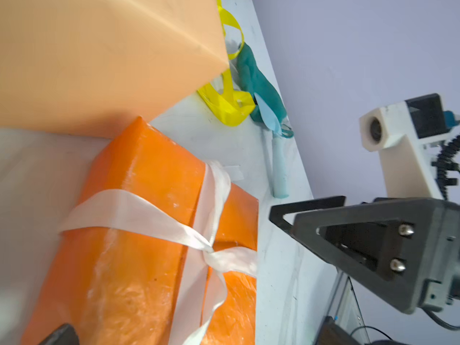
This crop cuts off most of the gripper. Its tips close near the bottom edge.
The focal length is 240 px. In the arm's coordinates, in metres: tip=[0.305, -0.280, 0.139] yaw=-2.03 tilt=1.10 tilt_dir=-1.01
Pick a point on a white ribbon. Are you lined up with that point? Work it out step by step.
White ribbon: at (138, 218)
Spot straight below the gripper: (143, 331)
Offset right in the picture ≈ -0.010 m
Offset up in the picture ≈ 0.053 m
Picture right, in the arm's axes = (cos(yaw), sin(yaw)) = (cos(-2.03), sin(-2.03)) = (-0.443, -0.896)
Picture up, in the arm's axes = (-sin(yaw), cos(yaw)) = (0.896, -0.443)
Move = offset right × picture right + offset up × picture up = -0.010 × (-0.443, -0.896) + 0.053 × (0.896, -0.443) = (0.052, -0.015) m
New position = tip + move = (0.305, -0.280) + (0.052, -0.015) = (0.357, -0.295) m
Distance to move = √(0.052² + (-0.015)²) = 0.054 m
Lined up (within 0.02 m)? 0.054 ≥ 0.02, so no
